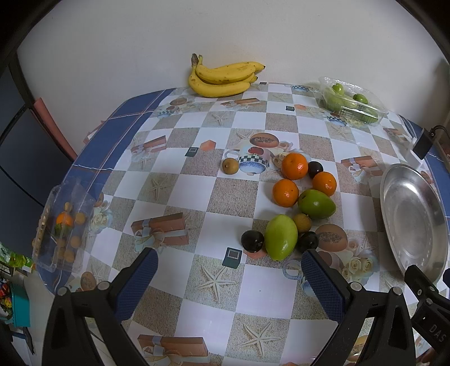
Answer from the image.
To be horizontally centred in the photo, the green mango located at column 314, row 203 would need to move left.
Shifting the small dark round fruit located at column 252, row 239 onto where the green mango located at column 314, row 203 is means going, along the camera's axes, 7.8 cm to the right, 4.0 cm up and 0.0 cm back.
